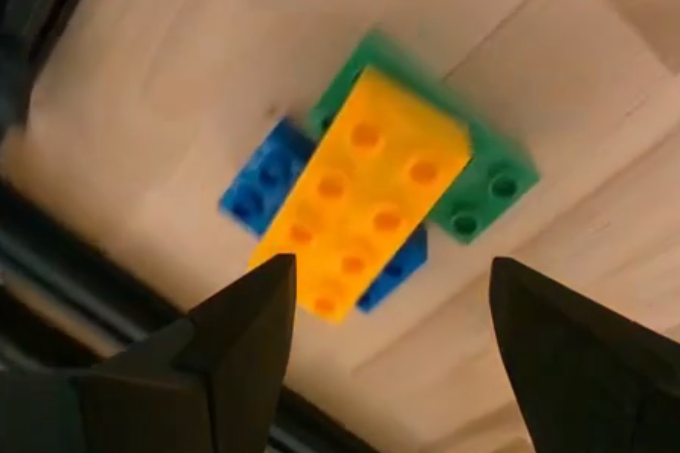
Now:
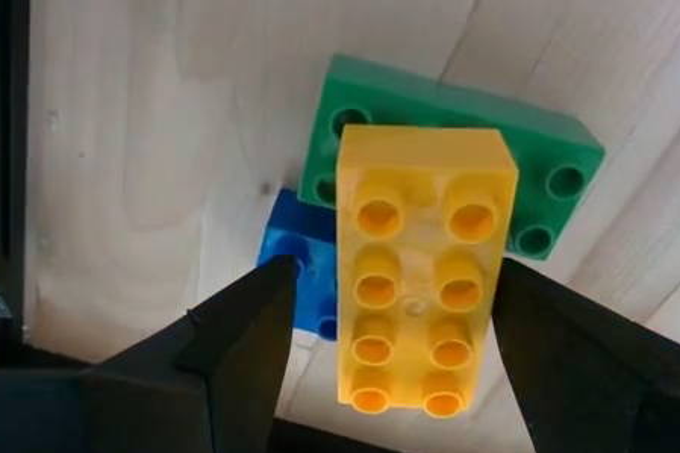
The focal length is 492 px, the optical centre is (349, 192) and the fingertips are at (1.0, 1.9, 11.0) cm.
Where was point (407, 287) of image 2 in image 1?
[351, 201]
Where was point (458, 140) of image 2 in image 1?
[438, 118]
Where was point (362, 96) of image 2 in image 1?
[383, 66]
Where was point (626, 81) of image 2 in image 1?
[574, 135]
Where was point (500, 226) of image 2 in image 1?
[439, 188]
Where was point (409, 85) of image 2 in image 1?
[421, 72]
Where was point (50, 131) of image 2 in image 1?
out of view
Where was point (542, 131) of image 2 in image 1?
[503, 145]
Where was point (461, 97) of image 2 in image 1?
[455, 97]
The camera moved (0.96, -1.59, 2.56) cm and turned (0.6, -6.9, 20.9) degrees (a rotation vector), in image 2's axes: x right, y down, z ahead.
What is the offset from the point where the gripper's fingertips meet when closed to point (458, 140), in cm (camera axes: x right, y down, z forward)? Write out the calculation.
In image 1: (438, 118)
Lens distortion: small
With the camera's turn undone = (438, 118) rotated by (-0.6, 6.9, -20.9) degrees = (467, 83)
Disparity in y = 83 - 140 = -57 px
Pixels from centre = 83 - 192 = -109 px
Depth = (focal length * move down - pixels from centre * move ahead) / disparity = (492 * (-1.59) - (-109) * 2.56) / (-57) = (-782.28 - (-279.04)) / (-57) = -503.24 / (-57) = 8.8 cm
Right of the camera = (x - centre x) * depth / focal length = (458 - 349) * 8.8 / 492 = 1.9 cm
Down from the camera = (y - centre y) * depth / focal length = (140 - 192) * 8.8 / 492 = -0.9 cm
From the fingertips = (right, down, depth) - fingertips = (1.9, -0.9, 8.8) - (1.0, 1.9, 11.0) = (0.9, -2.8, -2.2) cm
Between the fingers? no
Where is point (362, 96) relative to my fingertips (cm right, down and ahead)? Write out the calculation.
In image 1: (383, 66)
Lens distortion: small
With the camera's turn undone = (383, 66) rotated by (-0.6, 6.9, -20.9) degrees = (395, 56)
Disparity in y = 56 - 96 = -40 px
Pixels from centre = 56 - 192 = -136 px
Depth = (focal length * move down - pixels from centre * move ahead) / disparity = (492 * (-1.59) - (-136) * 2.56) / (-40) = (-782.28 - (-348.16)) / (-40) = -434.12 / (-40) = 10.9 cm
Right of the camera = (x - centre x) * depth / focal length = (362 - 349) * 10.9 / 492 = 0.3 cm
Down from the camera = (y - centre y) * depth / focal length = (96 - 192) * 10.9 / 492 = -2.1 cm
From the fingertips = (right, down, depth) - fingertips = (0.3, -2.1, 10.9) - (1.0, 1.9, 11.0) = (-0.7, -4.0, -0.1) cm
Between the fingers? no
